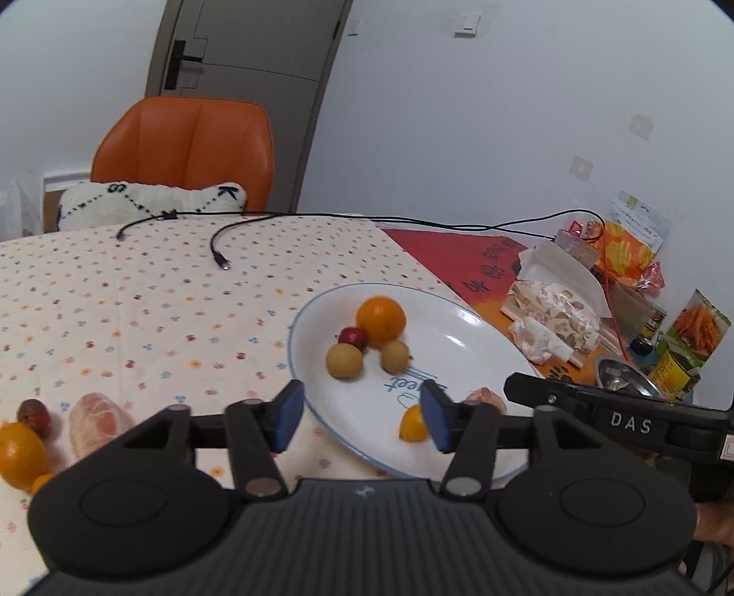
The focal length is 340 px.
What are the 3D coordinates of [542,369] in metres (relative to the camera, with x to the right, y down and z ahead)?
(0.205, 0.073, 0.350)

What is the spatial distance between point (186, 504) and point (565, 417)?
100mm

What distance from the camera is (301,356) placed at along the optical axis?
220 millimetres

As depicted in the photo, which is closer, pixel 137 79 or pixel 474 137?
pixel 474 137

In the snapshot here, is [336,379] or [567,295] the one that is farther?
[567,295]

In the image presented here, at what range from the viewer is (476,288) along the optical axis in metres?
0.48

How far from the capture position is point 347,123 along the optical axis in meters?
1.38

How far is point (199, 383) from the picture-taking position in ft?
0.70

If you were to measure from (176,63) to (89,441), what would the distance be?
1574 mm

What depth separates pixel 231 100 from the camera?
0.72 m

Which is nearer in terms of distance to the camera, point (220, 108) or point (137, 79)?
point (220, 108)

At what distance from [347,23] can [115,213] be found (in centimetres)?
148.0

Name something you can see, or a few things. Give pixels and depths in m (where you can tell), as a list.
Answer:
- small red fruit (352, 337): 0.259 m
- orange chair (188, 147): 0.700 m
- peeled segment (99, 420): 0.142 m
- white plate (464, 321): 0.318 m
- tabletop (138, 298): 0.263 m
- small orange fruit (413, 422)

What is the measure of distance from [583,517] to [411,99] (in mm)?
1291

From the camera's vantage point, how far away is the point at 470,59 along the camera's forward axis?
2.728 feet

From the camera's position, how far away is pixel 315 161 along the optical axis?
5.329 ft

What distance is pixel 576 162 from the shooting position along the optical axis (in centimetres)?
66.4

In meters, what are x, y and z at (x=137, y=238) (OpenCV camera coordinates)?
(-0.278, -0.083, 0.345)
